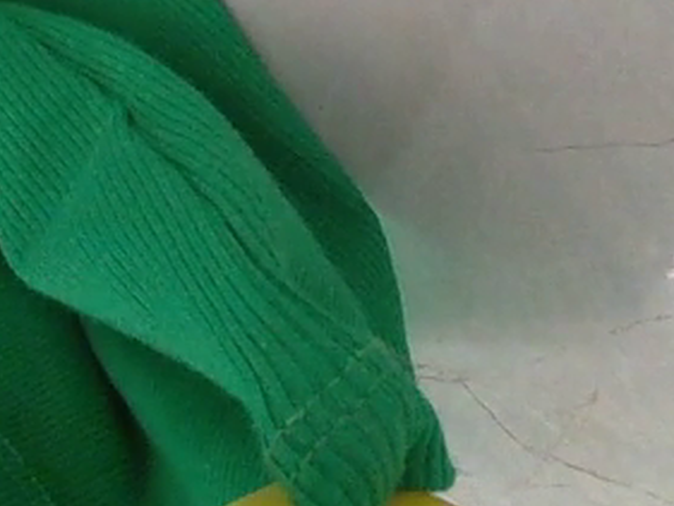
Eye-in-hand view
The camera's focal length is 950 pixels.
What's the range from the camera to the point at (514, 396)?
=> around 15.5 centimeters
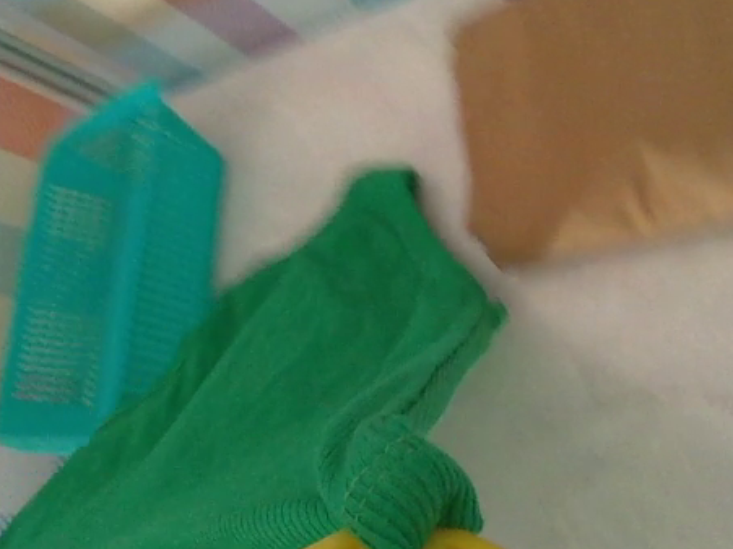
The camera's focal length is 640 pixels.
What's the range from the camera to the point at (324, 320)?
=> around 46.3 centimeters
